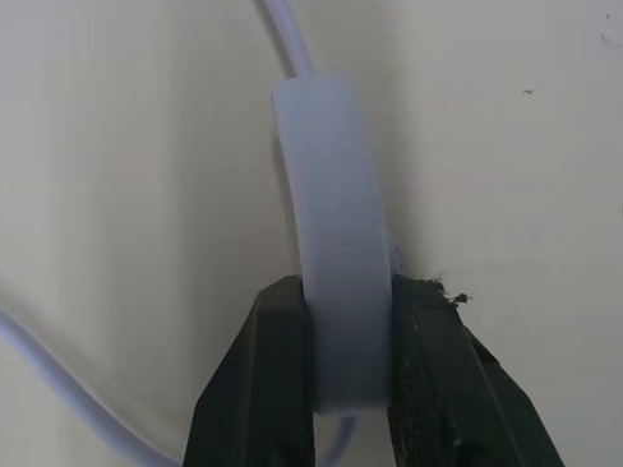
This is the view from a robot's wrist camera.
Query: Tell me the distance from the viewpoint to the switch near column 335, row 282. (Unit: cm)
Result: About 8.0 centimetres from the camera.
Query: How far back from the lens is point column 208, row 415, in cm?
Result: Roughly 6.6 centimetres from the viewpoint.
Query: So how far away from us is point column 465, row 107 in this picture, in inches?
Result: It's 4.1 inches away.
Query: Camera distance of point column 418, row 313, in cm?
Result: 7.4 centimetres or so.
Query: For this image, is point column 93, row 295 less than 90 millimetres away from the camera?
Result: No
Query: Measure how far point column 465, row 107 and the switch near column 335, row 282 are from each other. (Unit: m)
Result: About 0.049 metres apart.
